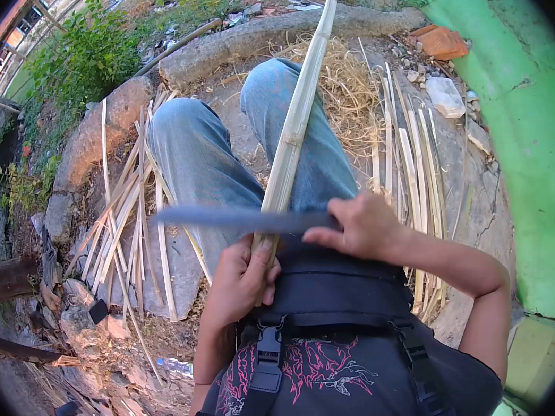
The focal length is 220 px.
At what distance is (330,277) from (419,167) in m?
0.756

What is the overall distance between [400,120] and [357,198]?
2.740ft

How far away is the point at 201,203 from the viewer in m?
0.331

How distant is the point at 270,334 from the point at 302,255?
12.7 centimetres

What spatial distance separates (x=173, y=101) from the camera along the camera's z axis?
30.3 cm

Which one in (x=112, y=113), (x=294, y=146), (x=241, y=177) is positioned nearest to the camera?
(x=294, y=146)

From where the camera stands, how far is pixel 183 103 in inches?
11.89

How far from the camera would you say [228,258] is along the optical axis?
232 millimetres

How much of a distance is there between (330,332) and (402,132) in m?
0.863

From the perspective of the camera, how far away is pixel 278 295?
0.830 feet

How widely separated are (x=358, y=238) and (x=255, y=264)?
0.131 metres

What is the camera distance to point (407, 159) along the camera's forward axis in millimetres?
755

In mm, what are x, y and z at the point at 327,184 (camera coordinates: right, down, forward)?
(79, -37, 330)

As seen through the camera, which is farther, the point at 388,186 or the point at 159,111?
the point at 388,186

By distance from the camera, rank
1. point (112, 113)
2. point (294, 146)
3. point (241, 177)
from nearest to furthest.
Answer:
point (294, 146) → point (241, 177) → point (112, 113)

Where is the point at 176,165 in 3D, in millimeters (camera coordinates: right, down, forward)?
(-161, -68, 311)

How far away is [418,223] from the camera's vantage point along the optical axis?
71.8 centimetres

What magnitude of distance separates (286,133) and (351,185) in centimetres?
14.6

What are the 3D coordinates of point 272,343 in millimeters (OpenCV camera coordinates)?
(-5, 157, 212)

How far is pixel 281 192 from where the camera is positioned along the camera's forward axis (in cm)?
27.6

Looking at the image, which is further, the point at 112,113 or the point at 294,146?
the point at 112,113

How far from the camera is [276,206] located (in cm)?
27.3

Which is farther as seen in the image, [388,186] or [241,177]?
[388,186]
